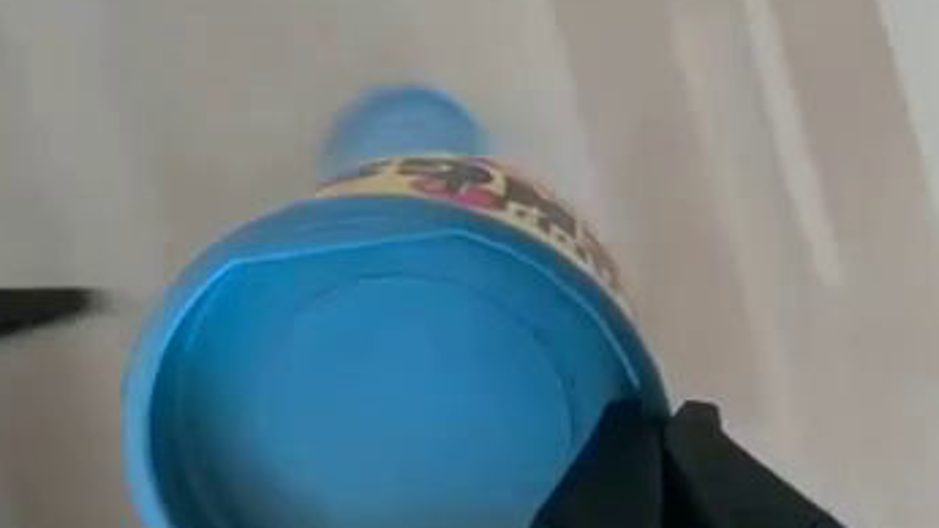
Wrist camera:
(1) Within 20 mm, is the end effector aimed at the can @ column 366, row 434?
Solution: no
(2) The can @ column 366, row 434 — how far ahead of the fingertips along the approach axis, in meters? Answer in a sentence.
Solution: Moving straight along its axis, the tool tip reaches the level of the can @ column 366, row 434 after 0.009 m.
